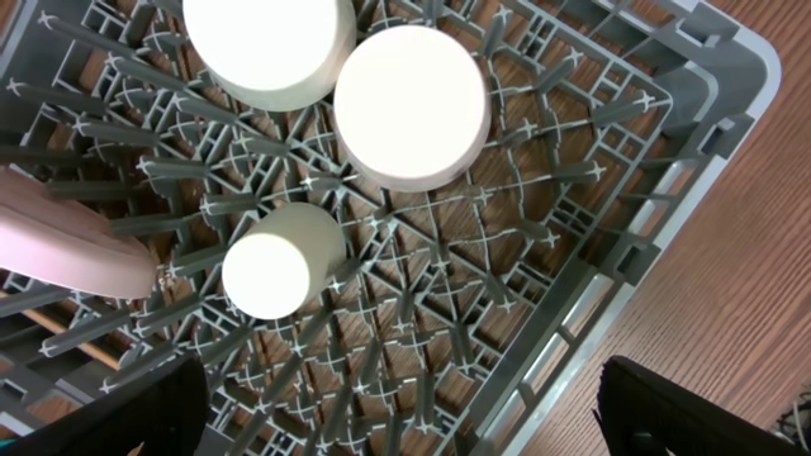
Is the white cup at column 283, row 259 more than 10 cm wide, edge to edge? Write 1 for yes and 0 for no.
0
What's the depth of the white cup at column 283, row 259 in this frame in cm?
Approximately 25.7 cm
